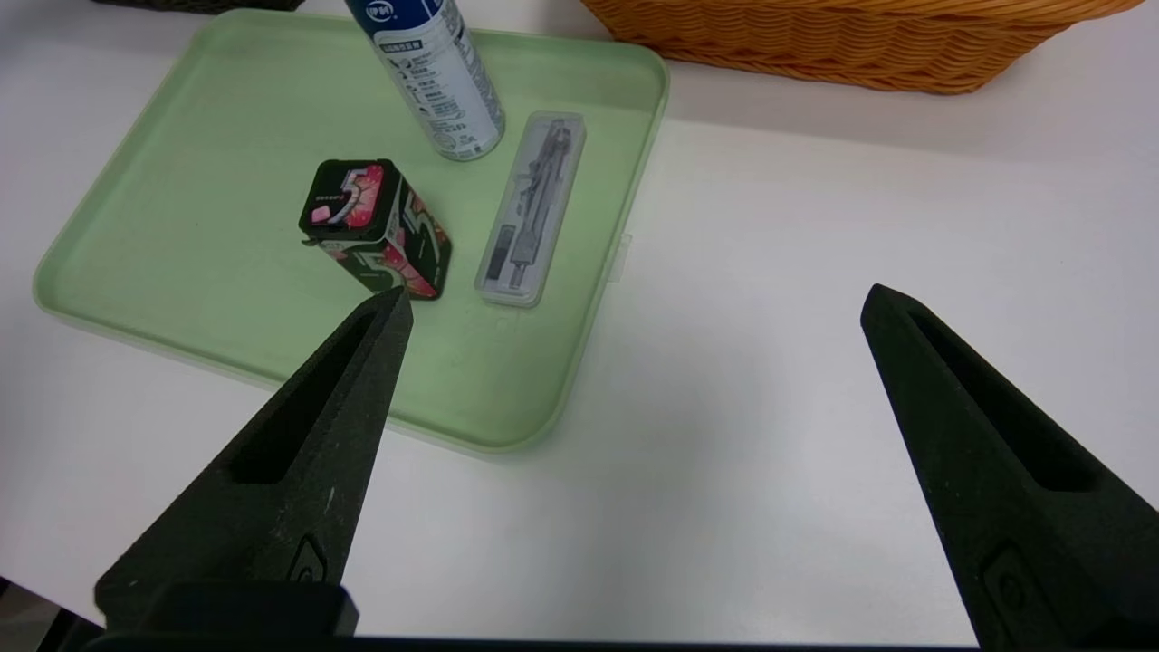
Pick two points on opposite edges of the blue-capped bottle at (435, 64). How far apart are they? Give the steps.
Actual size ≈ 4.5 cm
Endpoints: (398, 87), (471, 43)
Size in pixels = √((471 - 398)² + (87 - 43)²) = 85 px
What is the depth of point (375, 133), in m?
0.395
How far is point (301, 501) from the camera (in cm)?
7.3
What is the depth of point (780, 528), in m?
0.263
